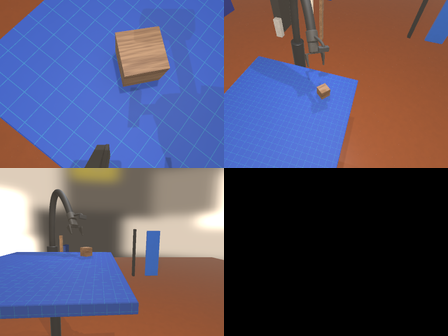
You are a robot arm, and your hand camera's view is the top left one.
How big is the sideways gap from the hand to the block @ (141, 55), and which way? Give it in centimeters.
Left by 1.6 centimeters
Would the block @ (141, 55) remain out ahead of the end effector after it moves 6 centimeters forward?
Yes
